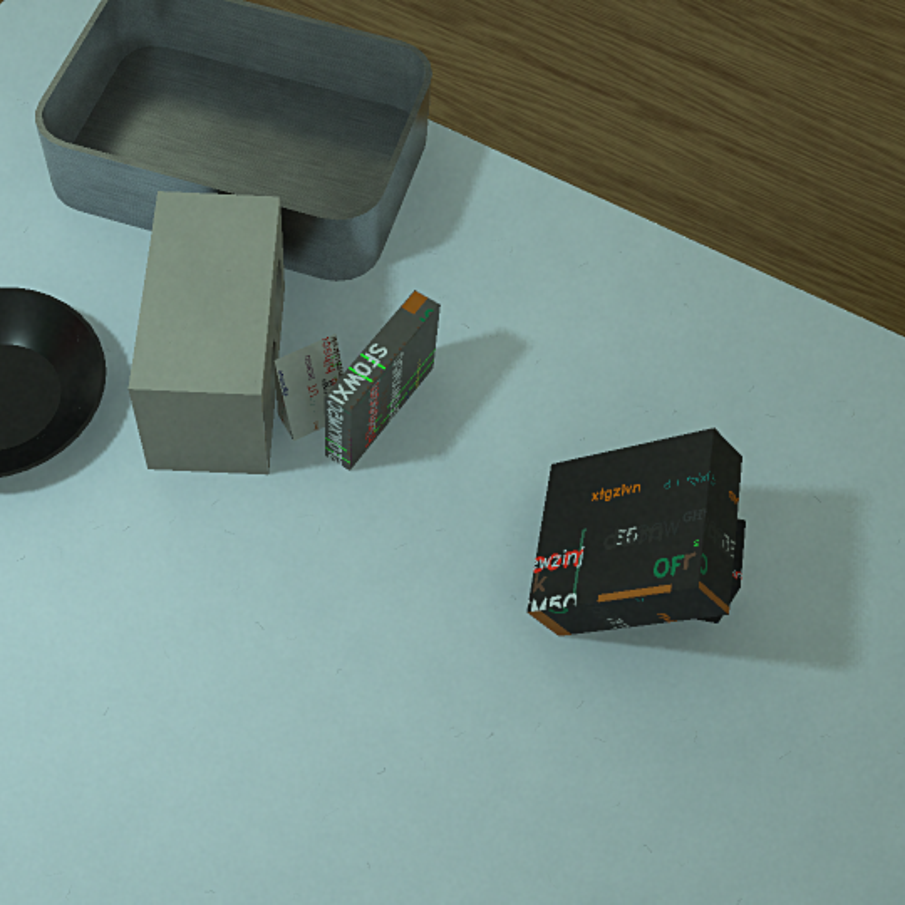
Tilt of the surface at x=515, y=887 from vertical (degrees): 90°
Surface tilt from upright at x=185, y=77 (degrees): 90°
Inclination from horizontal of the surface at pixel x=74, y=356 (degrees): 36°
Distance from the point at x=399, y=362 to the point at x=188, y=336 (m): 0.130 m
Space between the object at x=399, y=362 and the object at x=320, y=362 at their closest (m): 0.004 m
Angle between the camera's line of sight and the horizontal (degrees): 60°
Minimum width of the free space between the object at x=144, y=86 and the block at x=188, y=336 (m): 0.016 m
